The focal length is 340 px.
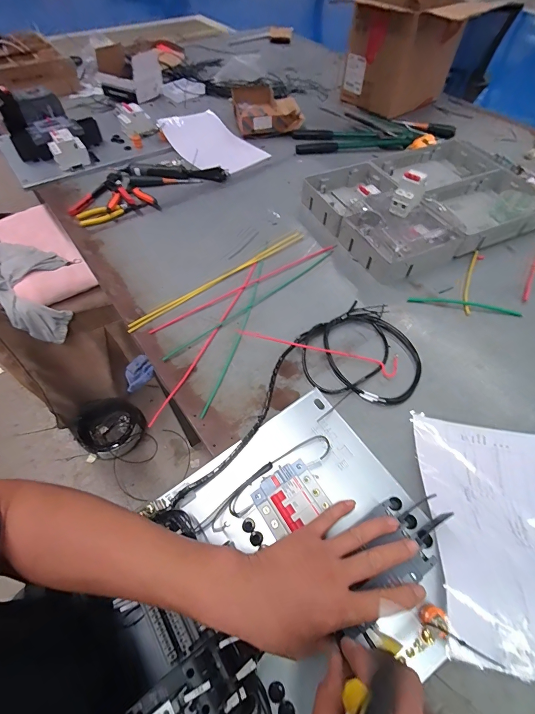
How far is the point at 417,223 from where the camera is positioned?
0.71 m

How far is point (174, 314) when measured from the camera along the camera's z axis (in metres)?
0.65

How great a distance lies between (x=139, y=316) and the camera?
0.64 metres

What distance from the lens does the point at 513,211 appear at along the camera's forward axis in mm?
784

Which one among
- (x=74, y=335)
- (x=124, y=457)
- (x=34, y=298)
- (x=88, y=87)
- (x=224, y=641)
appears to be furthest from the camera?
(x=88, y=87)

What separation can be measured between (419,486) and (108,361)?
3.061 ft

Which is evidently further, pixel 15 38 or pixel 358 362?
pixel 15 38

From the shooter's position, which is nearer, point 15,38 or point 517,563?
point 517,563

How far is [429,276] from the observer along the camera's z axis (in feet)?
2.37

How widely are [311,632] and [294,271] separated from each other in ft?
1.98

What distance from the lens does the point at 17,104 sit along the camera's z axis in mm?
875

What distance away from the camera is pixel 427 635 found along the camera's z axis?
0.34m

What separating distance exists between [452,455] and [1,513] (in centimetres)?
54.6

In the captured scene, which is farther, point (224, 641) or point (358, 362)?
point (358, 362)

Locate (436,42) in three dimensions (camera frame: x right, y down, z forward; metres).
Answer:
(0.527, -0.982, 1.052)

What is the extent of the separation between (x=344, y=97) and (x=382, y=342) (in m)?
1.09

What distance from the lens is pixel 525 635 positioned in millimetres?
361

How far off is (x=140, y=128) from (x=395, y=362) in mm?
980

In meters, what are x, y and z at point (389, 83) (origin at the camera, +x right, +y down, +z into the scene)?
(0.392, -0.875, 1.079)

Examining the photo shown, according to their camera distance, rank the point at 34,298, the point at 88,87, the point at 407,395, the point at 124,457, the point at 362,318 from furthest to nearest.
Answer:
the point at 88,87, the point at 124,457, the point at 34,298, the point at 362,318, the point at 407,395

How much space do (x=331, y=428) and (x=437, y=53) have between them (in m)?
1.33

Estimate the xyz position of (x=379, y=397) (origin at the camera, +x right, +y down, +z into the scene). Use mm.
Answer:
(180, 64, 540)

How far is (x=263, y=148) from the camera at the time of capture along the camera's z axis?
40.43 inches
